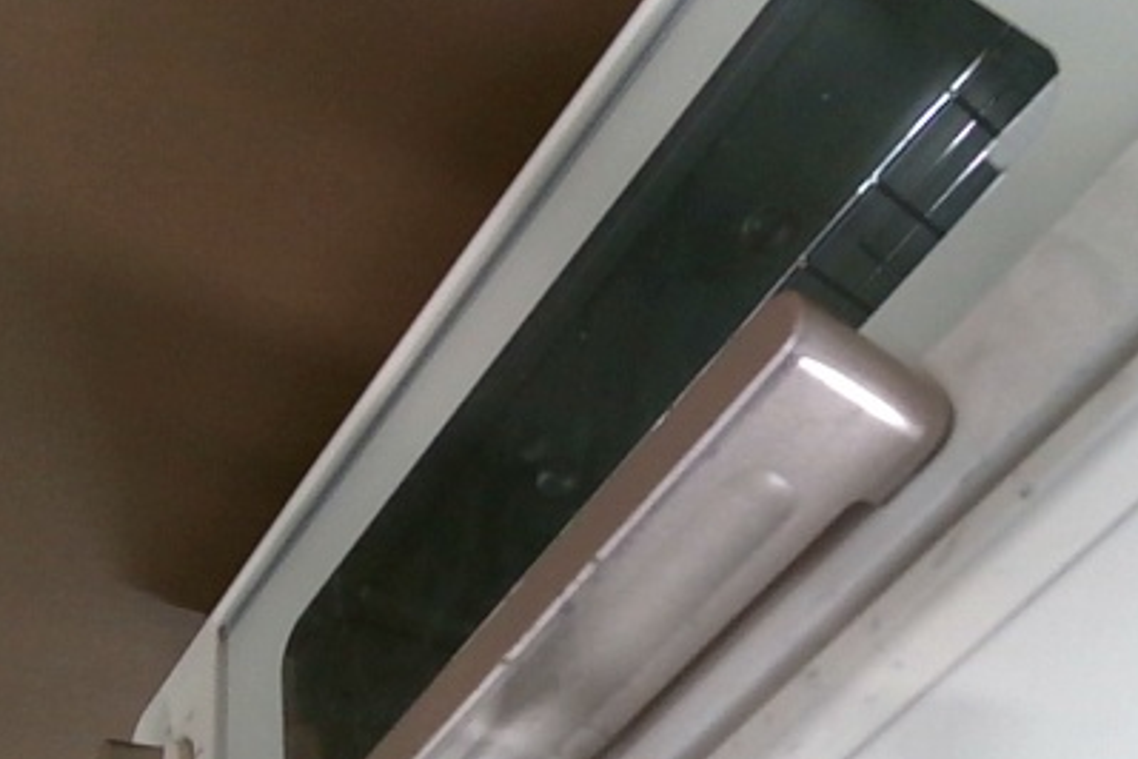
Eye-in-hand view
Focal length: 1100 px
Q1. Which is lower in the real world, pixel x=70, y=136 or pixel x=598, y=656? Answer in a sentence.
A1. It's pixel x=70, y=136.

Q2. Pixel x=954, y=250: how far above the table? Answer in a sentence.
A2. Its height is 6.2 inches.

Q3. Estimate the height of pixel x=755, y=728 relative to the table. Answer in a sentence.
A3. It's 7.9 inches up.

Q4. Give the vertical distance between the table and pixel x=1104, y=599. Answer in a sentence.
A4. Its height is 8.1 inches.

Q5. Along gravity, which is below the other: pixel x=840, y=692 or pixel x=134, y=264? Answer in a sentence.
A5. Pixel x=134, y=264 is lower.

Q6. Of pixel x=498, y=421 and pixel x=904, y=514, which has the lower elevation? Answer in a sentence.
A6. It's pixel x=498, y=421.

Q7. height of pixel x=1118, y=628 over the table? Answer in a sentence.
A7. It's 8.1 inches up.

